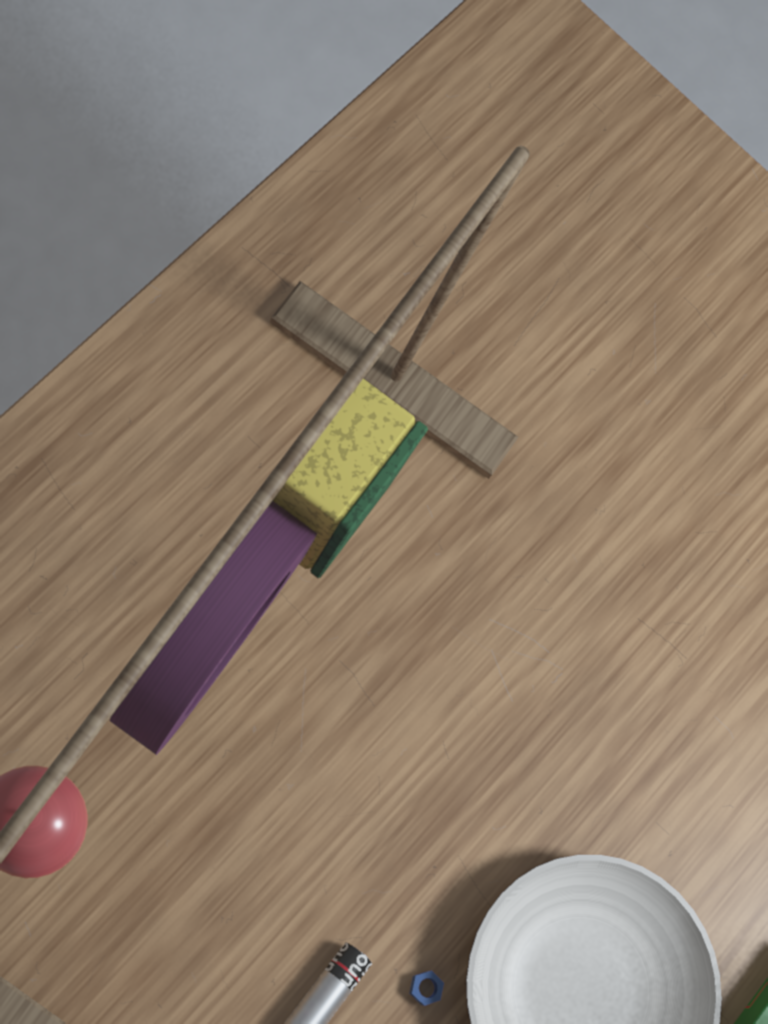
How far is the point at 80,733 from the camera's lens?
2.045 ft

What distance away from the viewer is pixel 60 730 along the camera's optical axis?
913 mm

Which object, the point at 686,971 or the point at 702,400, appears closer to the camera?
the point at 686,971

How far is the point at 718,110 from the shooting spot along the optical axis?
83.82 inches

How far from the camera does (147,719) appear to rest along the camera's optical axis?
674 millimetres

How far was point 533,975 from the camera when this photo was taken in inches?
36.28

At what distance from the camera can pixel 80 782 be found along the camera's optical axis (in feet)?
2.978

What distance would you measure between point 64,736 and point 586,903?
302mm

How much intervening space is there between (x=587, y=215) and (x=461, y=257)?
0.849 ft

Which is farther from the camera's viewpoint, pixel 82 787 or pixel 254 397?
pixel 254 397

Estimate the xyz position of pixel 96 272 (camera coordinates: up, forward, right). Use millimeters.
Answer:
(273, 1913, -327)

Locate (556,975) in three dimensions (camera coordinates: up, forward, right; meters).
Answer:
(-0.255, 0.924, 0.095)

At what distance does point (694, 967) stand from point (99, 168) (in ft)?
4.303

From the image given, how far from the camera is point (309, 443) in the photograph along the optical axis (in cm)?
67.1

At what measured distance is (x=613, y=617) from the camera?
991mm

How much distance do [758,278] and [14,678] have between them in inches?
20.65

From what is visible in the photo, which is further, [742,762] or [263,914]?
[742,762]
